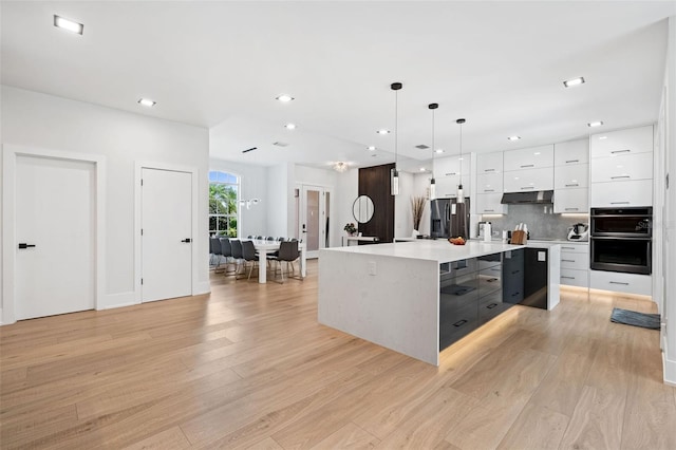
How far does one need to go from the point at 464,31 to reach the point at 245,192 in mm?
7409

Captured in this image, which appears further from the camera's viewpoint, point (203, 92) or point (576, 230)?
point (576, 230)

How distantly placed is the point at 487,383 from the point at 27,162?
5.24 m

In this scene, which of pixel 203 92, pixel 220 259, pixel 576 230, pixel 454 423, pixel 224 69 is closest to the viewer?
pixel 454 423

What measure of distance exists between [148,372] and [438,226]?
6.13m

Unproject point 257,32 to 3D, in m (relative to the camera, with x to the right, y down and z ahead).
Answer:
(-0.63, -1.49, 2.52)

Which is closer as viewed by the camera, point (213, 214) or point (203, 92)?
point (203, 92)

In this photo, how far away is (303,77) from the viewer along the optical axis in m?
3.30

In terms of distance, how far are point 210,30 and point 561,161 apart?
19.0 feet

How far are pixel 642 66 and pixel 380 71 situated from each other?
7.89 feet

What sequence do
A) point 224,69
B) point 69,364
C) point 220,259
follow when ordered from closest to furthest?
point 69,364, point 224,69, point 220,259

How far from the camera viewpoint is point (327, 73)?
3203 mm

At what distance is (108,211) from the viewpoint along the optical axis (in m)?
4.29

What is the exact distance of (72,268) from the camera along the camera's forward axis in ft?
13.4

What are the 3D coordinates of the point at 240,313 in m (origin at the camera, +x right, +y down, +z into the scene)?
(-1.22, 1.10, 4.08)

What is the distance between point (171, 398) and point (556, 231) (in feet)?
21.3

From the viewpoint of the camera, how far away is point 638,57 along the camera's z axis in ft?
9.37

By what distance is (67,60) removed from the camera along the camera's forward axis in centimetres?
301

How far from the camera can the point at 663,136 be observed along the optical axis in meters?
3.23

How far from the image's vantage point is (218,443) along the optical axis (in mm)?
1703

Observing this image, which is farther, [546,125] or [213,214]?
[213,214]

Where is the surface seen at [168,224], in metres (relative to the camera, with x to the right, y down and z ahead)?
(-2.53, -0.01, 4.86)

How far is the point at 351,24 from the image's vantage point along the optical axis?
94.7 inches
